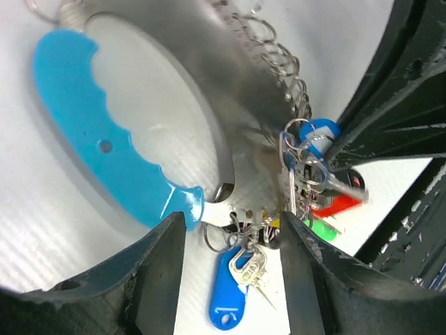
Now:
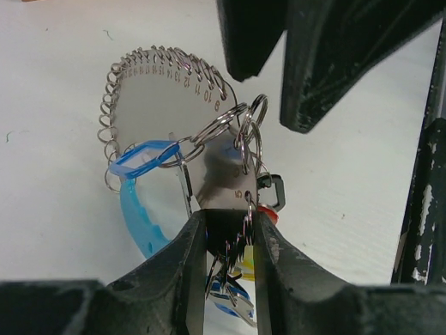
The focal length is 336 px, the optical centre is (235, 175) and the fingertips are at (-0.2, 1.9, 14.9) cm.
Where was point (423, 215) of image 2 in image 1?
[435, 178]
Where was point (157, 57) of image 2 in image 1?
out of view
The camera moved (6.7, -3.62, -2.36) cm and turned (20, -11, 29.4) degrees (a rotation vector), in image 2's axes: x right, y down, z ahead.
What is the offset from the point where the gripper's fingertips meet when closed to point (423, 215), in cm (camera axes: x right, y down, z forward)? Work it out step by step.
Same point in image 1: (435, 178)
Lens distortion: small
Corrected for the turn = (435, 178) rotated by (-20, 11, -29.4) degrees = (537, 168)
Disparity in x = 537 - 423 = 114 px
Pixels from centre = 537 - 235 = 302 px
Depth = (focal length * move right - pixels from centre * move ahead) / disparity = (336 * 6.7 - 302 * (-2.36)) / 114 = (2251.2 - (-712.72)) / 114 = 2963.92 / 114 = 26.0 cm
Right of the camera ~ 14.7 cm
Down from the camera ~ 3.1 cm
From the fingertips = (right, down, depth) - fingertips = (14.7, 3.1, 26.0) - (-0.2, 1.9, 14.9) = (14.9, 1.2, 11.1) cm
Between the fingers? no
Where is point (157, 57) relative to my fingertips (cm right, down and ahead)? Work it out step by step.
Same point in image 1: out of view, so can't triangulate
Depth by eye ~ 16.2 cm
Right of the camera = (x - centre x) * depth / focal length = (157 - 235) * 16.2 / 336 = -3.8 cm
Down from the camera = (y - centre y) * depth / focal length = (57 - 175) * 16.2 / 336 = -5.7 cm
From the fingertips = (right, down, depth) - fingertips = (-3.8, -5.7, 16.2) - (-0.2, 1.9, 14.9) = (-3.6, -7.6, 1.3) cm
Between the fingers? no
